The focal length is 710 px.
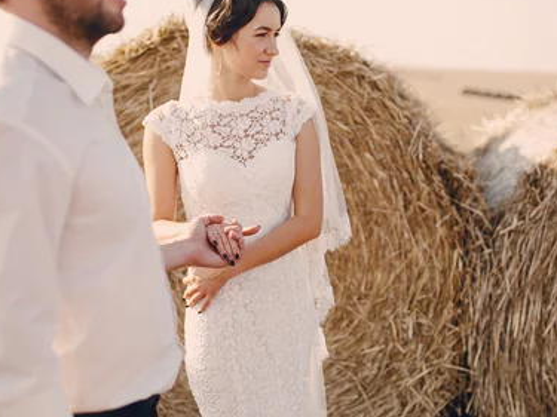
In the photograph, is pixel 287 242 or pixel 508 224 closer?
pixel 287 242

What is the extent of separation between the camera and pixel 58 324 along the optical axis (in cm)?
109

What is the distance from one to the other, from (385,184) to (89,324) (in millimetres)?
1890

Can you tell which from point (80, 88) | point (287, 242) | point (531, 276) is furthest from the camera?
point (531, 276)

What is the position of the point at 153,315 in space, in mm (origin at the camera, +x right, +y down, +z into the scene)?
(-195, 168, 1122)

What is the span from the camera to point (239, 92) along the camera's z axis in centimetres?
218

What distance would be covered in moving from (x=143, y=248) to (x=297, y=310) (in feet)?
3.87

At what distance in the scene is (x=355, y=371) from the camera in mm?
2970

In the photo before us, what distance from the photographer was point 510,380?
8.54 ft

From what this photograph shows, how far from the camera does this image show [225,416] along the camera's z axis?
7.10ft

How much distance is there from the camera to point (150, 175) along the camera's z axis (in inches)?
85.5

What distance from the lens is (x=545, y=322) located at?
2.57m

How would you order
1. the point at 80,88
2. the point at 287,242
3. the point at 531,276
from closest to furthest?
the point at 80,88 → the point at 287,242 → the point at 531,276

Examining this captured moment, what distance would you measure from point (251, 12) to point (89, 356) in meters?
1.24

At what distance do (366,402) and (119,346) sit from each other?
2.02 metres

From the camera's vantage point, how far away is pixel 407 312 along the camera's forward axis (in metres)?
2.84

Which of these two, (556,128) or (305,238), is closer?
(305,238)

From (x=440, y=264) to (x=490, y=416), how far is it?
2.02 ft

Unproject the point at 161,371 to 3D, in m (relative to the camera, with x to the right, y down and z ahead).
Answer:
(-0.19, 0.27, 1.16)

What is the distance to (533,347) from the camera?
2568 millimetres

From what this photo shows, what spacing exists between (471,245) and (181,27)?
140 centimetres

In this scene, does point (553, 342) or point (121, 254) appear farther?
point (553, 342)

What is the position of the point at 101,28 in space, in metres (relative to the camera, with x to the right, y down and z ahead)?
(-0.27, -0.27, 1.12)
